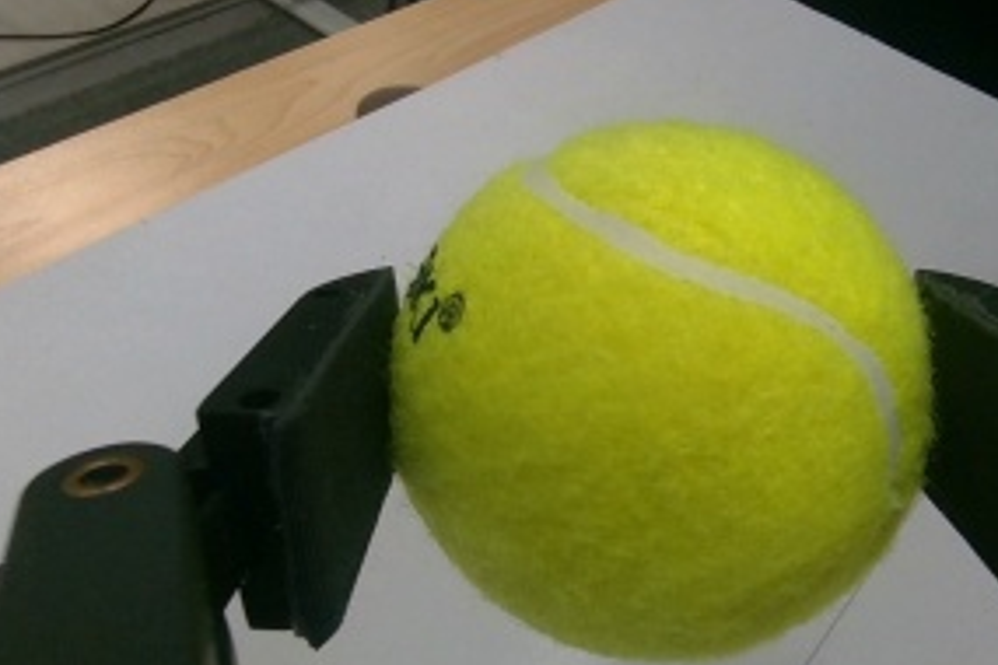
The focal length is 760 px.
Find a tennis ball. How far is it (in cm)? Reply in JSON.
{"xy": [660, 379], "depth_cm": 8.0}
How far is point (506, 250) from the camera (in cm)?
8.8
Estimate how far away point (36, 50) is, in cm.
151.6
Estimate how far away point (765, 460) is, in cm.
8.1
